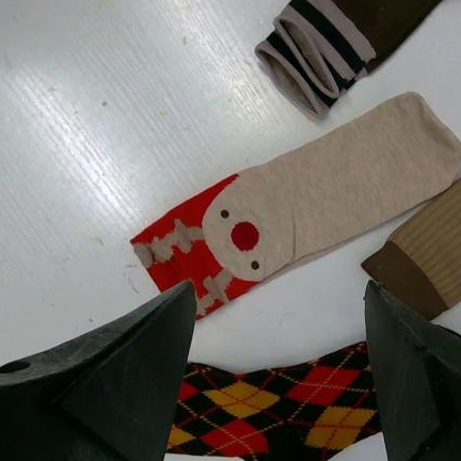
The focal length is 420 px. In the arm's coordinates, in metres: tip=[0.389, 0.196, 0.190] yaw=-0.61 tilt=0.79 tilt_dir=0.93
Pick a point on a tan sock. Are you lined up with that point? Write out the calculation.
Tan sock: at (283, 210)
Where the gripper would land if lowered straight down: (281, 247)
Offset right in the image ≈ 0.002 m
Offset up in the image ≈ 0.027 m
Image right, in the arm's axes = (cos(yaw), sin(yaw)) = (cos(-0.61), sin(-0.61)) = (0.820, -0.573)
Image up, in the arm's axes = (-sin(yaw), cos(yaw)) = (0.573, 0.820)
Move = offset right × image right + offset up × image up = 0.002 × (0.820, -0.573) + 0.027 × (0.573, 0.820) = (0.017, 0.021) m
New position = tip + move = (0.389, 0.196) + (0.017, 0.021) = (0.406, 0.217) m
Length of the move = √(0.017² + 0.021²) = 0.027 m
Lined up (within 0.02 m)? 0.027 ≥ 0.02, so no
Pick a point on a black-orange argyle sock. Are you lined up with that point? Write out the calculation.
Black-orange argyle sock: at (286, 419)
Where the gripper would land if lowered straight down: (281, 247)
Offset right in the image ≈ 0.004 m
Offset up in the image ≈ -0.137 m
Image right, in the arm's axes = (cos(yaw), sin(yaw)) = (cos(-0.61), sin(-0.61)) = (0.820, -0.573)
Image up, in the arm's axes = (-sin(yaw), cos(yaw)) = (0.573, 0.820)
Move = offset right × image right + offset up × image up = 0.004 × (0.820, -0.573) + (-0.137) × (0.573, 0.820) = (-0.075, -0.115) m
New position = tip + move = (0.389, 0.196) + (-0.075, -0.115) = (0.314, 0.081) m
Length of the move = √((-0.075)² + (-0.115)²) = 0.137 m
Lined up (within 0.02 m)? 0.137 ≥ 0.02, so no
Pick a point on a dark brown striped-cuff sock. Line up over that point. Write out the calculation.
Dark brown striped-cuff sock: at (335, 32)
Where the gripper would land if lowered straight down: (281, 247)
Offset right in the image ≈ 0.039 m
Offset up in the image ≈ 0.155 m
Image right, in the arm's axes = (cos(yaw), sin(yaw)) = (cos(-0.61), sin(-0.61)) = (0.820, -0.573)
Image up, in the arm's axes = (-sin(yaw), cos(yaw)) = (0.573, 0.820)
Move = offset right × image right + offset up × image up = 0.039 × (0.820, -0.573) + 0.155 × (0.573, 0.820) = (0.121, 0.105) m
New position = tip + move = (0.389, 0.196) + (0.121, 0.105) = (0.510, 0.301) m
Length of the move = √(0.121² + 0.105²) = 0.160 m
Lined up already (within 0.02 m)? 0.160 ≥ 0.02, so no
